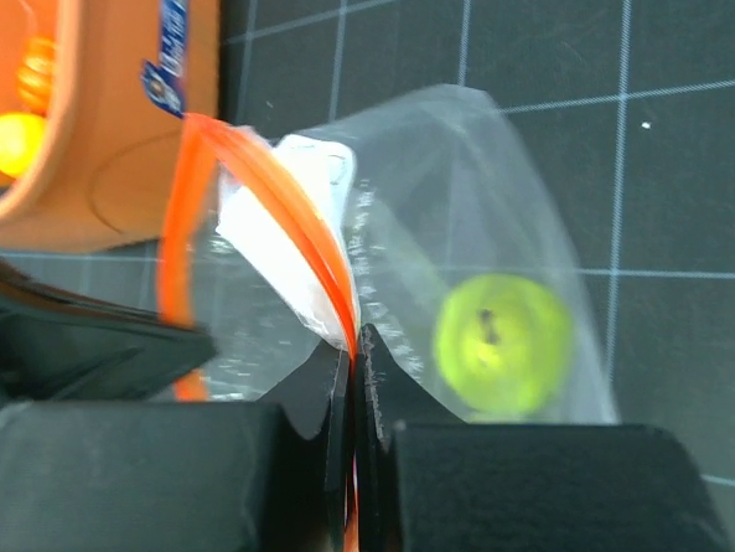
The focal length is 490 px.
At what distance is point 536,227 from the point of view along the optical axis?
0.31m

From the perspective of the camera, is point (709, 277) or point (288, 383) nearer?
point (288, 383)

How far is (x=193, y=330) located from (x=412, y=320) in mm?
163

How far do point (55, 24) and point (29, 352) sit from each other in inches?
20.94

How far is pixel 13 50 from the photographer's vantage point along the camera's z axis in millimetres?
513

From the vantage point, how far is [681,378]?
0.27 meters

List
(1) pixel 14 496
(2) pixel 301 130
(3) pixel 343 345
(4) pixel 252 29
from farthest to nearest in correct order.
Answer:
1. (4) pixel 252 29
2. (2) pixel 301 130
3. (3) pixel 343 345
4. (1) pixel 14 496

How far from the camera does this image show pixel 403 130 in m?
0.36

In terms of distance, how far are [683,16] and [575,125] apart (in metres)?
0.08

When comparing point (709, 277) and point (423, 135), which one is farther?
point (423, 135)

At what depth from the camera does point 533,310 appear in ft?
1.00

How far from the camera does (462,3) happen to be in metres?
0.36

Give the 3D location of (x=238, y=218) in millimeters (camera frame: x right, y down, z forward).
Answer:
(-39, -17, 145)

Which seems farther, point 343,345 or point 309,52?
point 309,52

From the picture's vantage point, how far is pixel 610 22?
12.10 inches

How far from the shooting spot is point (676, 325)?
0.891 ft

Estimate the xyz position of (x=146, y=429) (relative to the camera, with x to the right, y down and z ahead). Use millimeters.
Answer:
(-16, 11, 34)

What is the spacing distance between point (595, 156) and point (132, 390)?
0.954 ft

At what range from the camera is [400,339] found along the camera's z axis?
34.2 cm

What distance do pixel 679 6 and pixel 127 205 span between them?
396 millimetres

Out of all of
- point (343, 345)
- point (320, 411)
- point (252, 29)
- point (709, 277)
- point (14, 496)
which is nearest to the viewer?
point (14, 496)

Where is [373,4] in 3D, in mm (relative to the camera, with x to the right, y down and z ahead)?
(5, -222, 396)

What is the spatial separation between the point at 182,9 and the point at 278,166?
357 millimetres
